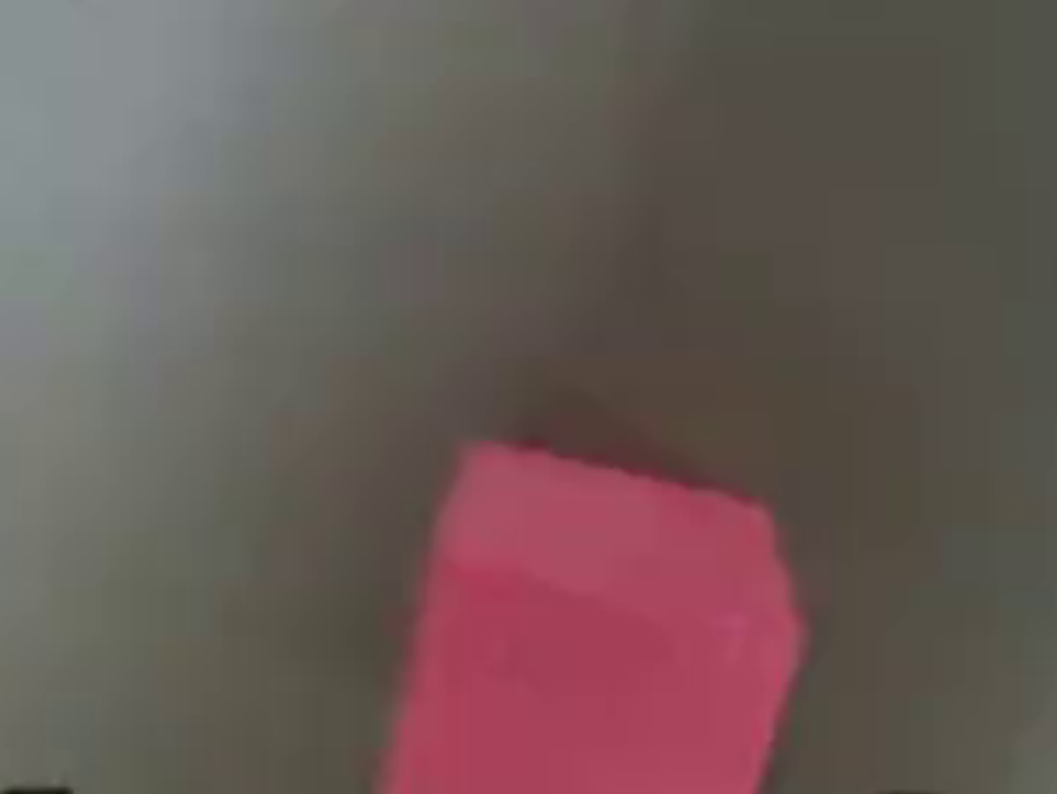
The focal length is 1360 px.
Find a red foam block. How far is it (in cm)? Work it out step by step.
Position in the image: (607, 638)
Edge pixels: (411, 656), (772, 739)
Span in pixels = √((772 − 411)² + (739 − 656)²) = 370 px
Physical span ≈ 5.7 cm
Distance from the camera = focal length × physical span / span in pixels = 1360 × 5.7 / 370 = 21.0 cm
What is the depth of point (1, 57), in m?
0.245
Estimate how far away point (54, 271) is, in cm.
25.4
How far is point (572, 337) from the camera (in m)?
0.253
